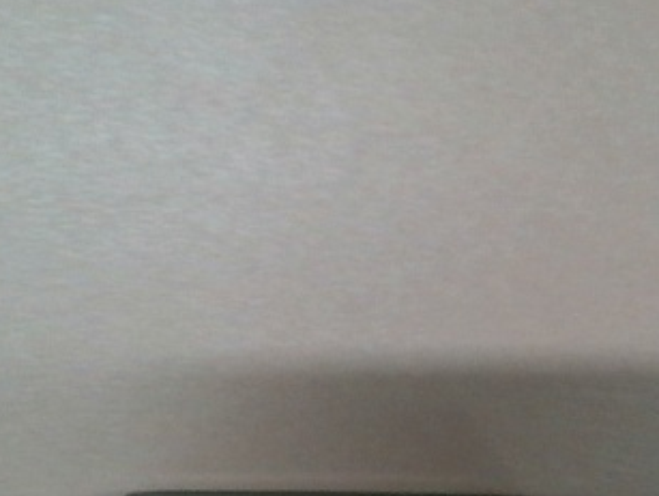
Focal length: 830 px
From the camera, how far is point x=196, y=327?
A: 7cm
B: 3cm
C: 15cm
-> C: 15cm
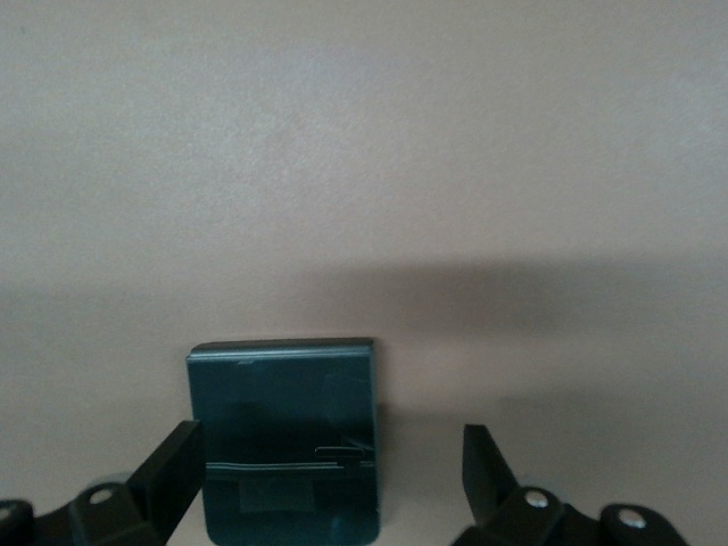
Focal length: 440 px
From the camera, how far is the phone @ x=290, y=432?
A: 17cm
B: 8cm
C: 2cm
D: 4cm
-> A: 17cm
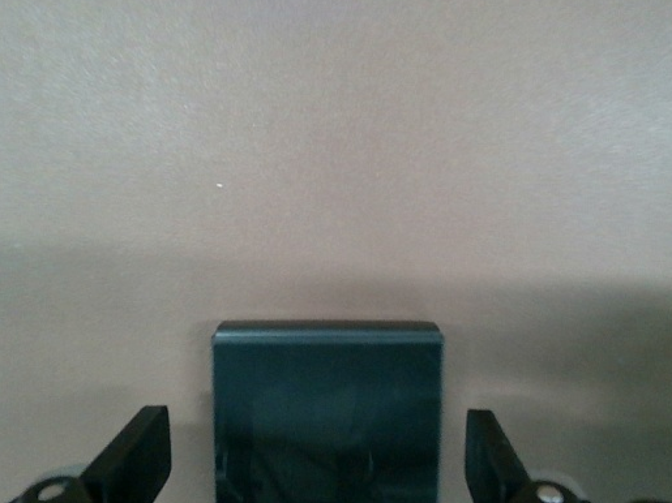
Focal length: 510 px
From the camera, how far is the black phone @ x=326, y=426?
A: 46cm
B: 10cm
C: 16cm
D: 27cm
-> C: 16cm
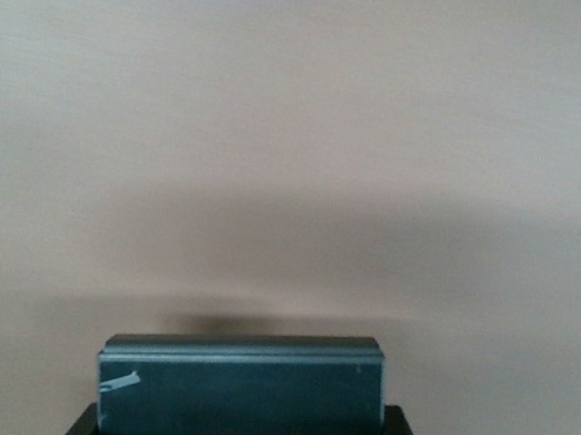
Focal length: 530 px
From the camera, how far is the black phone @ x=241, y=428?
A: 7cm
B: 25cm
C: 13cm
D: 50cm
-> C: 13cm
